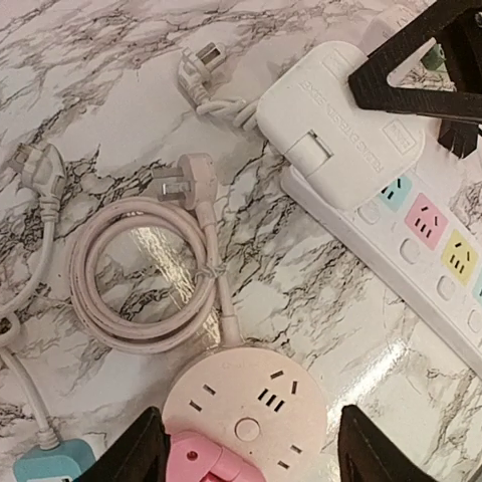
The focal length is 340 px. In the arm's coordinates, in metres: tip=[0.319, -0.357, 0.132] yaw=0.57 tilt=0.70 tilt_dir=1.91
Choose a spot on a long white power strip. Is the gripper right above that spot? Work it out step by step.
Long white power strip: at (406, 236)
Spot straight below the gripper: (220, 381)
Offset right in the image ~ 0.130 m
Offset up in the image ~ 0.089 m
Image right, in the arm's axes = (cos(yaw), sin(yaw)) = (cos(0.57), sin(0.57)) = (0.842, 0.540)
Image up, in the arm's axes = (-sin(yaw), cos(yaw)) = (-0.540, 0.842)
Move = offset right * image right + offset up * image up = 0.130 * (0.842, 0.540) + 0.089 * (-0.540, 0.842) = (0.061, 0.145) m
Target = tip + move = (0.319, -0.357) + (0.061, 0.145) = (0.380, -0.212) m
Length of the move = sqrt(0.061**2 + 0.145**2) = 0.157 m
Lined up (within 0.02 m)? 0.157 >= 0.02, so no
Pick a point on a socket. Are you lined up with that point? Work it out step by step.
Socket: at (459, 256)
Spot straight below the gripper: (220, 381)
Offset right in the image ~ 0.183 m
Offset up in the image ~ 0.076 m
Image right, in the arm's axes = (cos(yaw), sin(yaw)) = (cos(0.57), sin(0.57)) = (0.842, 0.540)
Image up, in the arm's axes = (-sin(yaw), cos(yaw)) = (-0.540, 0.842)
Move = offset right * image right + offset up * image up = 0.183 * (0.842, 0.540) + 0.076 * (-0.540, 0.842) = (0.113, 0.163) m
Target = tip + move = (0.319, -0.357) + (0.113, 0.163) = (0.432, -0.194) m
Length of the move = sqrt(0.113**2 + 0.163**2) = 0.198 m
Lined up (within 0.02 m)? 0.198 >= 0.02, so no
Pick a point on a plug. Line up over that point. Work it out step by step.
Plug: at (196, 67)
Spot straight below the gripper: (220, 381)
Offset right in the image ~ -0.022 m
Offset up in the image ~ 0.218 m
Image right, in the arm's axes = (cos(yaw), sin(yaw)) = (cos(0.57), sin(0.57)) = (0.842, 0.540)
Image up, in the arm's axes = (-sin(yaw), cos(yaw)) = (-0.540, 0.842)
Move = offset right * image right + offset up * image up = -0.022 * (0.842, 0.540) + 0.218 * (-0.540, 0.842) = (-0.136, 0.172) m
Target = tip + move = (0.319, -0.357) + (-0.136, 0.172) = (0.183, -0.185) m
Length of the move = sqrt((-0.136)**2 + 0.172**2) = 0.219 m
Already lined up (within 0.02 m)? 0.219 >= 0.02, so no
